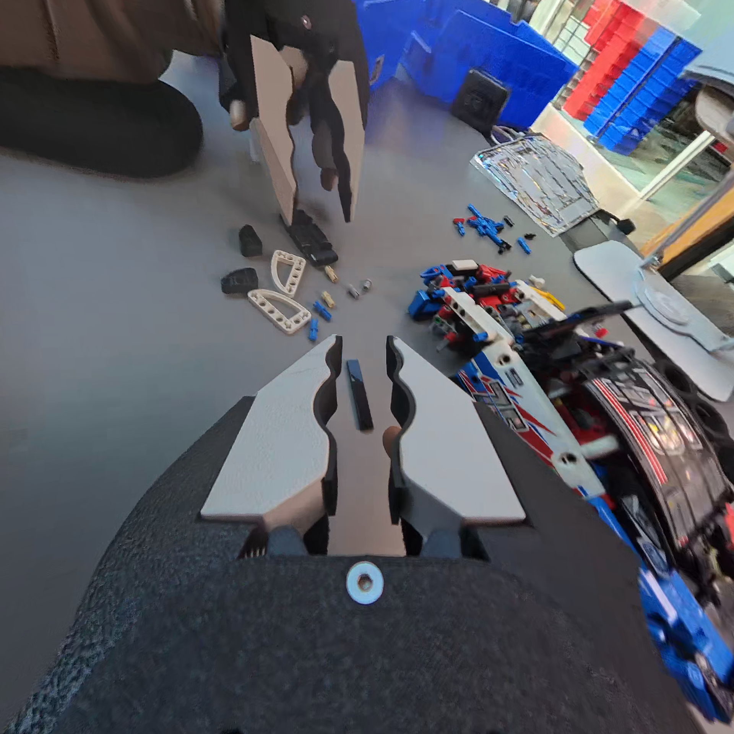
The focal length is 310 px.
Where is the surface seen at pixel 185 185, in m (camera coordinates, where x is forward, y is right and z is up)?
(0.242, -0.142, 0.143)

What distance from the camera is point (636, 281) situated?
0.405 m

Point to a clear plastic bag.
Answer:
(536, 182)

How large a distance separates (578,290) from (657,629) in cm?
32.0

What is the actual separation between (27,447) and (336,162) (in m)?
0.257

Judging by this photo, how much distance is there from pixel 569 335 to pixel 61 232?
33.4 centimetres

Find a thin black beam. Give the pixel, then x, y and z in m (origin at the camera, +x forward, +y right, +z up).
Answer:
[359,395], at (0.195, -0.005, -0.018)

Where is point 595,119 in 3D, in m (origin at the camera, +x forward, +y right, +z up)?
(3.753, 2.779, 3.021)

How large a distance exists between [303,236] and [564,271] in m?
0.311

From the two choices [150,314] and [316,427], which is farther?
[150,314]

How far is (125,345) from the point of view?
0.168m

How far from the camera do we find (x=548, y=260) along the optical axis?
1.209 ft

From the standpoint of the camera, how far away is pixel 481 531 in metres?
0.061

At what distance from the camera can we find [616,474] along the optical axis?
157 mm

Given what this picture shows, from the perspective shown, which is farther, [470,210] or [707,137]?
[707,137]

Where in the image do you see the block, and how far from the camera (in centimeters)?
[312,238], 25.0 centimeters

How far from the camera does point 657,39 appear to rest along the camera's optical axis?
10.652 feet

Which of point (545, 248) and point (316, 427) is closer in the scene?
point (316, 427)

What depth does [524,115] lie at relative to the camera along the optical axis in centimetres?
59.9

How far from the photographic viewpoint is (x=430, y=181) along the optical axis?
0.376 metres
